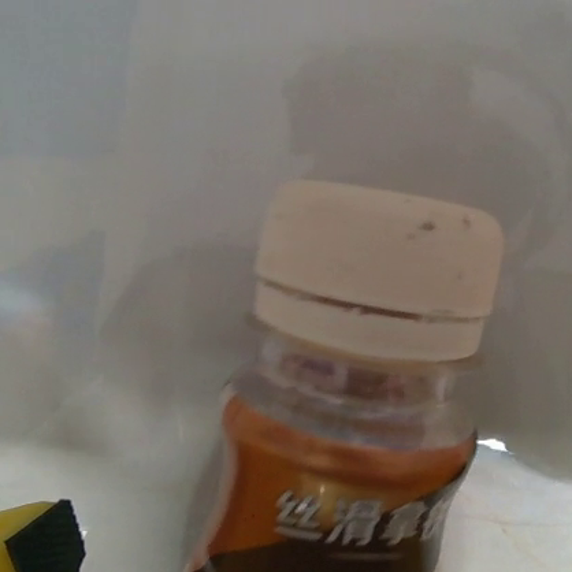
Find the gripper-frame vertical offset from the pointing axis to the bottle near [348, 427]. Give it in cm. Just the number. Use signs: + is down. -2.6
